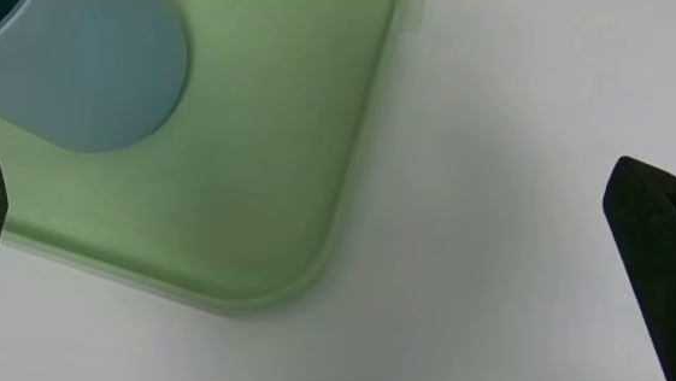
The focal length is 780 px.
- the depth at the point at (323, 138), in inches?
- 10.8 inches
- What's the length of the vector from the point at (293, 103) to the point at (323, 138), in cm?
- 1.7 centimeters
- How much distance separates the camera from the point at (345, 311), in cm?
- 26.1 centimeters
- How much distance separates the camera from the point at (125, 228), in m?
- 0.280 meters
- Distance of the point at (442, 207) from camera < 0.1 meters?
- No
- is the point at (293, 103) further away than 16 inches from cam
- No
